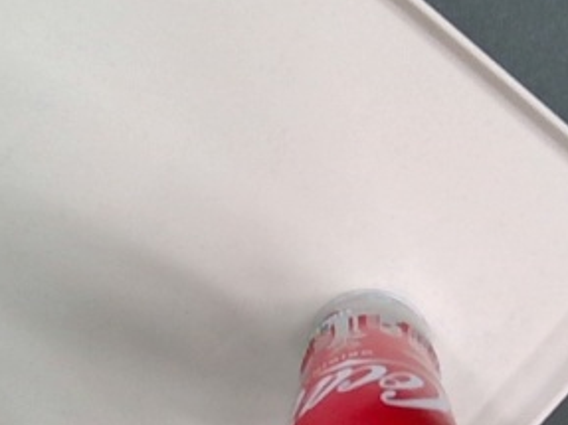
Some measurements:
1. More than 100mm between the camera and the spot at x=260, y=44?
yes
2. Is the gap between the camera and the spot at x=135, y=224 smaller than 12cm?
no
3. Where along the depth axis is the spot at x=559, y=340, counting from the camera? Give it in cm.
29.0cm
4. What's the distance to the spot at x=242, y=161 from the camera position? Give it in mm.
289mm
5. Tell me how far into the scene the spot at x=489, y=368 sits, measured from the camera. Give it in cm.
29.4cm
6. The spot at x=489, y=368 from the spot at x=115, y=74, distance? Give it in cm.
18.0cm
